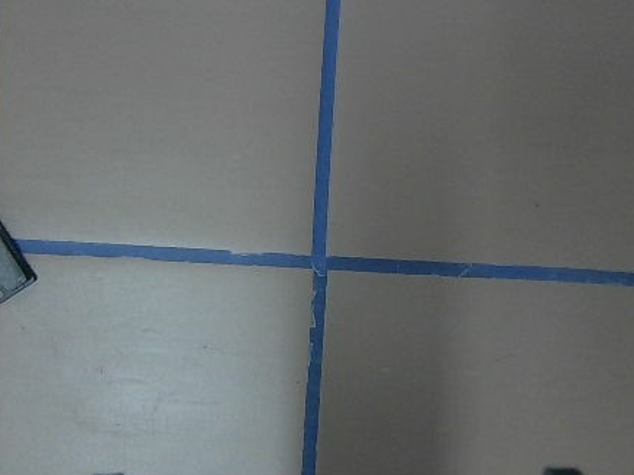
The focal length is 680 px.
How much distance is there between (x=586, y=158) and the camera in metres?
0.49

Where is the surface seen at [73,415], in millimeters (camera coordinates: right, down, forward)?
(-174, 128, 476)

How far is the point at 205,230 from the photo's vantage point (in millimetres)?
478

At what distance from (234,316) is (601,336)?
262 mm

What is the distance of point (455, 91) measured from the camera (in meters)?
0.48

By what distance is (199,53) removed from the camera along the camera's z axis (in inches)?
18.66

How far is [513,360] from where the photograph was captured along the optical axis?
19.38 inches

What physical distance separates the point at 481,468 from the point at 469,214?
0.600ft

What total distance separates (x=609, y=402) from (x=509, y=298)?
10.4cm

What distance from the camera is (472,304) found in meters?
0.49

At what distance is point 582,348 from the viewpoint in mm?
495

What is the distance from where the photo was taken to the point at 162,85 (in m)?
0.47

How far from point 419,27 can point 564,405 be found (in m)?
0.29

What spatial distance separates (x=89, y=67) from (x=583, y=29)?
348mm

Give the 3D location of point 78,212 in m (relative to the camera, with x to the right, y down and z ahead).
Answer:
(-0.170, -0.018, 0.473)

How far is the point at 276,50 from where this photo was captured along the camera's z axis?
1.565 ft

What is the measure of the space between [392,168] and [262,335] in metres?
0.15

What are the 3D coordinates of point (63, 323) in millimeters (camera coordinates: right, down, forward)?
(-181, 62, 474)
